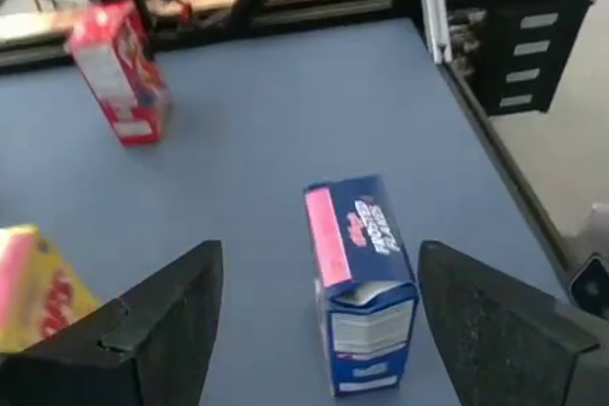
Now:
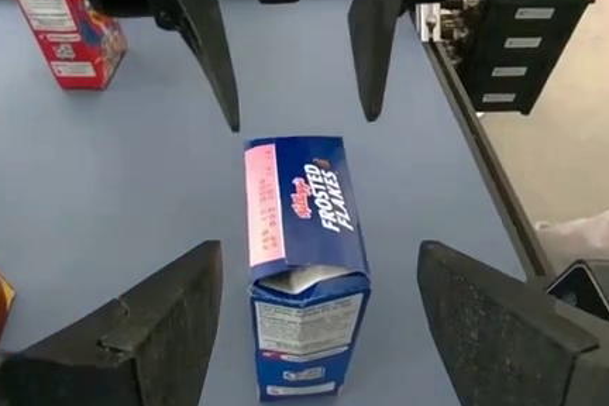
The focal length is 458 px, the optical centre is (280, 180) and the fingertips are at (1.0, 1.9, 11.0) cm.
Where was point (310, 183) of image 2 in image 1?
[361, 217]
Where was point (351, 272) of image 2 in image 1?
[402, 284]
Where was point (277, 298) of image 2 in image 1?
[348, 309]
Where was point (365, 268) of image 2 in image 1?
[412, 279]
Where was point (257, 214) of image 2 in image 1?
[323, 246]
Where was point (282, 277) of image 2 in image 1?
[350, 293]
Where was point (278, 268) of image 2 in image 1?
[347, 286]
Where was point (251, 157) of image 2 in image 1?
[311, 199]
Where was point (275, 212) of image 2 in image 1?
[337, 242]
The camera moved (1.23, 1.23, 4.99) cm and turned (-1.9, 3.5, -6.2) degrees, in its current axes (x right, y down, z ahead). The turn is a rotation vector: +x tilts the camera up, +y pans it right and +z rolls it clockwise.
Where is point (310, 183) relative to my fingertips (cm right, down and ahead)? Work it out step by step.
In image 1: (361, 217)
Lens distortion: small
Corrected for the turn = (361, 217) rotated by (1.9, -3.5, 6.2) degrees = (329, 208)
Parallax in y = 208 - 183 = 25 px
Pixels from centre = 208 - 180 = 28 px
Depth = (focal length · move down - pixels from centre · move ahead) / parallax = (458 · 1.23 - 28 · 4.99) / 25 = (563.34 - 139.72) / 25 = 423.62 / 25 = 16.9 cm
Right of the camera = (x - centre x) · depth / focal length = (310 - 280) · 16.9 / 458 = 1.1 cm
Down from the camera = (y - centre y) · depth / focal length = (183 - 180) · 16.9 / 458 = 0.1 cm
Offset = (right, down, depth) - fingertips = (1.1, 0.1, 16.9) - (1.0, 1.9, 11.0) = (0.1, -1.8, 5.9) cm
Between the fingers? no
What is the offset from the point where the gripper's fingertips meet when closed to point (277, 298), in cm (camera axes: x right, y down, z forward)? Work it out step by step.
In image 1: (348, 309)
Lens distortion: small
Corrected for the turn = (348, 309) rotated by (1.9, -3.5, 6.2) degrees = (306, 297)
Parallax in x = 306 - 277 = 29 px
Pixels from centre = 306 - 280 = 26 px
Depth = (focal length · move right - pixels from centre · move ahead) / parallax = (458 · 1.23 - 26 · 4.99) / 29 = (563.34 - 129.74) / 29 = 433.6 / 29 = 15.0 cm
Right of the camera = (x - centre x) · depth / focal length = (277 - 280) · 15.0 / 458 = -0.1 cm
Down from the camera = (y - centre y) · depth / focal length = (298 - 180) · 15.0 / 458 = 3.9 cm
Offset = (right, down, depth) - fingertips = (-0.1, 3.9, 15.0) - (1.0, 1.9, 11.0) = (-1.1, 2.0, 4.0) cm
Between the fingers? no
